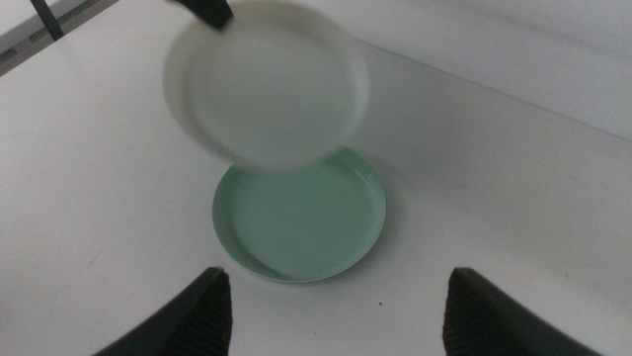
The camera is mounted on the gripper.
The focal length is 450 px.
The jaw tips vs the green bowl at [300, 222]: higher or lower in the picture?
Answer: lower
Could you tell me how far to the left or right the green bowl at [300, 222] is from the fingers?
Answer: 2.2cm to the left
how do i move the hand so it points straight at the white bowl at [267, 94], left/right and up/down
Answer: 5.3cm to the left, 0.2cm up
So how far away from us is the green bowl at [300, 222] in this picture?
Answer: 47.7cm
